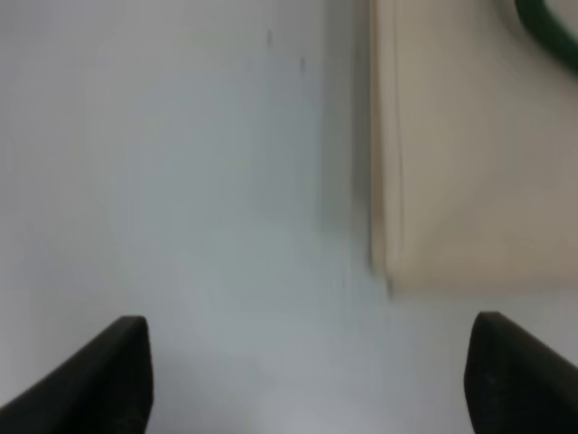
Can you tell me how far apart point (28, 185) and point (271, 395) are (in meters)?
0.184

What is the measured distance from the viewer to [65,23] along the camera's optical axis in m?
0.303

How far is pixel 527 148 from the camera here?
0.310 metres

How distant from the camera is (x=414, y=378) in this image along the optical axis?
0.328 meters

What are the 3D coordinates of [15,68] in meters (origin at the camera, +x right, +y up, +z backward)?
(-0.152, 0.081, -0.309)

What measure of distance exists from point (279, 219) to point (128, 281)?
95mm

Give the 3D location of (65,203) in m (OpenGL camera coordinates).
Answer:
(-0.125, 0.006, -0.311)

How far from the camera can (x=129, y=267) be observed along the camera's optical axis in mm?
317

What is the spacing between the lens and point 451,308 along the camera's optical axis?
0.323 meters

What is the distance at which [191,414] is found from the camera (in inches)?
13.01

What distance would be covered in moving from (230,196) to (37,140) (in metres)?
0.111

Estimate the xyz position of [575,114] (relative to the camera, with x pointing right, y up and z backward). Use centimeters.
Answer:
(16.0, 5.5, -30.9)

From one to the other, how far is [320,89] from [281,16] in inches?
1.77

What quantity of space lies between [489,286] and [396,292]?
0.181 feet

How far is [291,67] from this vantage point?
1.003ft

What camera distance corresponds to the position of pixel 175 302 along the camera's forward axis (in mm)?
321

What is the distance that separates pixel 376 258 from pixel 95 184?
0.537 ft

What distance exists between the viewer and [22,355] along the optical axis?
1.084ft
